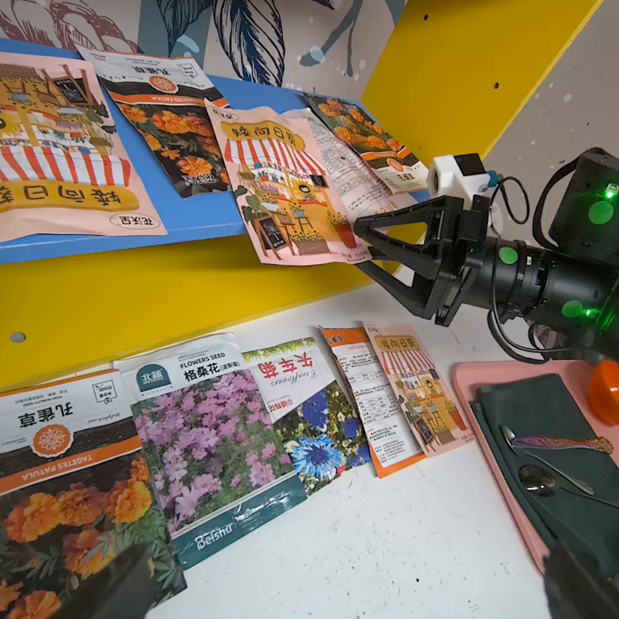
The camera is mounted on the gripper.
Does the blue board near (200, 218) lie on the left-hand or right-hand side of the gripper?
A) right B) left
B
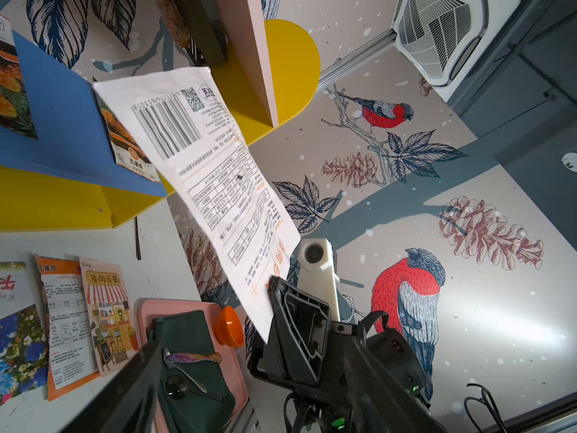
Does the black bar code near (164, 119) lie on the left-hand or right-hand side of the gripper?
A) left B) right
A
